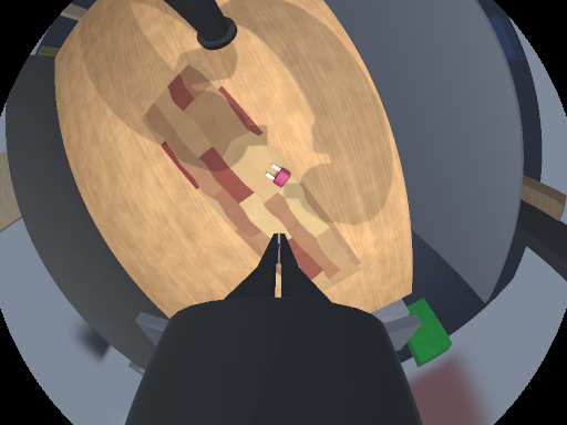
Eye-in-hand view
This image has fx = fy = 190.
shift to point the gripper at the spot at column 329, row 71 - 10.0 cm right; 23.4 cm up
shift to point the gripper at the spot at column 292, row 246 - 2.8 cm right; 17.6 cm down
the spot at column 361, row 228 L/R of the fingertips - Right
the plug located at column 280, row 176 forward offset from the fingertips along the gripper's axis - 25.1 cm
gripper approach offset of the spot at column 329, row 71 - 26.7 cm
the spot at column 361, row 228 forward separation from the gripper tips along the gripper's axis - 27.1 cm
